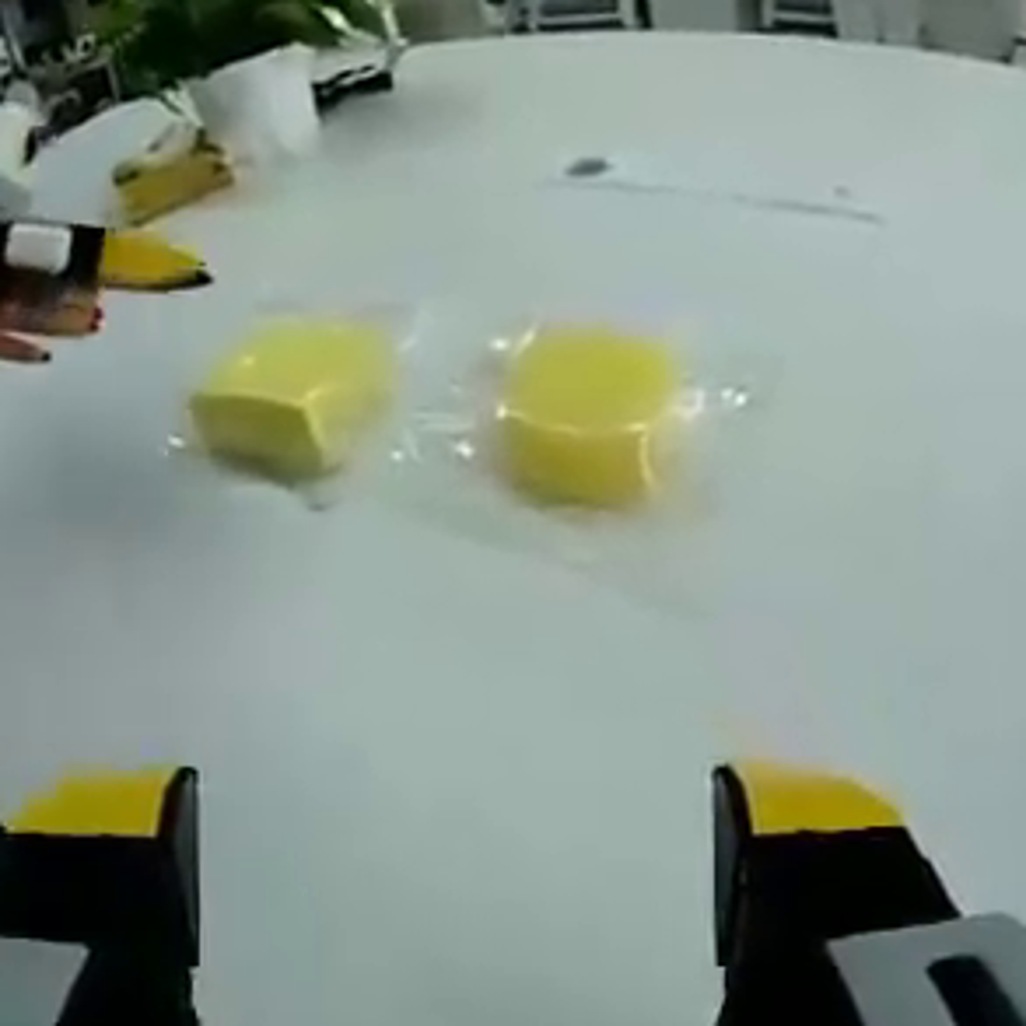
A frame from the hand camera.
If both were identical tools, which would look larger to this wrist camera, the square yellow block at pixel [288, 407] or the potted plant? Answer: the square yellow block
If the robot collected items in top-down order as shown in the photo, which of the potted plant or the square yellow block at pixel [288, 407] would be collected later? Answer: the square yellow block
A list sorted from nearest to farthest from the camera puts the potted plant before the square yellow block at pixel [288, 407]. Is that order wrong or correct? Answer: wrong
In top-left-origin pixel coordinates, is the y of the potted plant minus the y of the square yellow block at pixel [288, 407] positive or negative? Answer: negative
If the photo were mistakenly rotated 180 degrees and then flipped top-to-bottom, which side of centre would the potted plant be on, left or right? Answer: right
